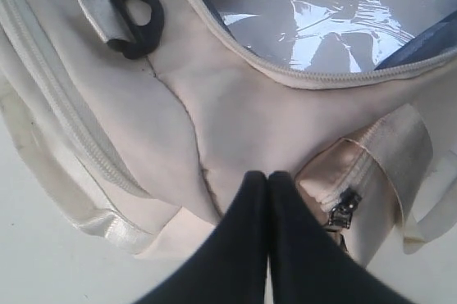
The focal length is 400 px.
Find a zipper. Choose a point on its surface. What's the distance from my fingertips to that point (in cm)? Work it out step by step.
Where the fingertips would meet: at (266, 200), depth ~ 12.0 cm
Zipper: at (34, 47), depth ~ 18.6 cm
Ahead = object depth - fingertip depth = 18.6 - 12.0 = 6.6 cm
Right of the fingertips ~ -10.6 cm
Down from the fingertips ~ -5.3 cm
Total distance = sqrt(ahead**2 + right**2 + down**2) = sqrt(6.6**2 + (-10.6)**2 + (-5.3)**2) = 13.6 cm
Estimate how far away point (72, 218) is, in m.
0.284
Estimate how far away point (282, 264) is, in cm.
7.2
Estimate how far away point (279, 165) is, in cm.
17.3
